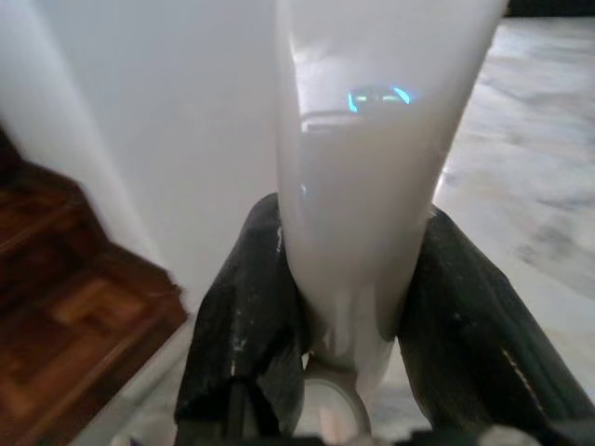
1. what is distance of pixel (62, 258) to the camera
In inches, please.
34.0 inches
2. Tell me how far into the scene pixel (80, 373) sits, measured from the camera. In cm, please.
78.0 centimetres
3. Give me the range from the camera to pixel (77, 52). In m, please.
0.541 metres
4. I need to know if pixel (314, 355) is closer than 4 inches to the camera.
yes
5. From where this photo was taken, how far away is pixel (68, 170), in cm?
78.3 centimetres
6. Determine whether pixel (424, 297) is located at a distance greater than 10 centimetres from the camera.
no
